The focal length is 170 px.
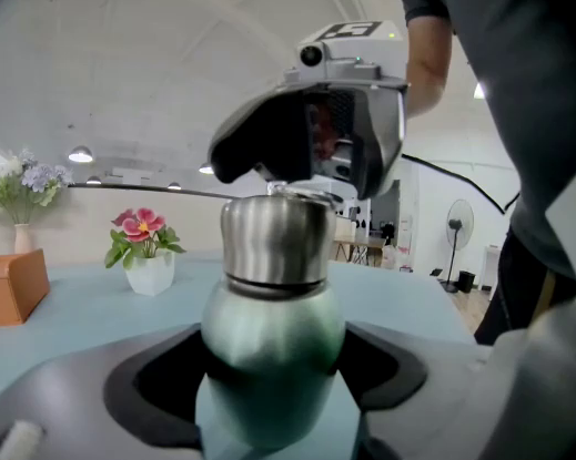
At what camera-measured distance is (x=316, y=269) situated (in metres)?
0.080

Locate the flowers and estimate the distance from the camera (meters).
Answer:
(138, 225), 0.200 meters

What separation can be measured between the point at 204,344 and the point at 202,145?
5.184m

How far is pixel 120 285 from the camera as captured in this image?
225 mm

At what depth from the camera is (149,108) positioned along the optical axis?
7.568 feet

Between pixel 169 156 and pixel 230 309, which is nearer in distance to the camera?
pixel 230 309

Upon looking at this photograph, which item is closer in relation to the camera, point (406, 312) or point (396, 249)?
point (406, 312)

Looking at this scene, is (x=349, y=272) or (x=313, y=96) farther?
(x=349, y=272)

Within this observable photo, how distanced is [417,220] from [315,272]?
3648 mm

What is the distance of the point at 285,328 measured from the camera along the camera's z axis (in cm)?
6.8

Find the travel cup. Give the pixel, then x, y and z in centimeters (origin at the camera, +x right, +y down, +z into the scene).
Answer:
(271,344), at (-0.6, 5.2, 6.5)

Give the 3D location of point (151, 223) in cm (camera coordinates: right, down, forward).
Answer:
(-21.7, -1.5, 21.6)

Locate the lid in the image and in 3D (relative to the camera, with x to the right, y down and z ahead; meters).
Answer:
(273,239), at (-0.006, 0.004, 0.071)

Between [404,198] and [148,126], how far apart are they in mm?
5802

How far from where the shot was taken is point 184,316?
18.4cm

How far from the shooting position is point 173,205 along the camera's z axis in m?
0.573

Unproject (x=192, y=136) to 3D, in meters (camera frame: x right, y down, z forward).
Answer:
(-2.351, -2.447, 3.593)

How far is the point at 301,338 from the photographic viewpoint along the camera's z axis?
0.225 ft

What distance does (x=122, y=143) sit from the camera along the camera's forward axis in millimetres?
2874
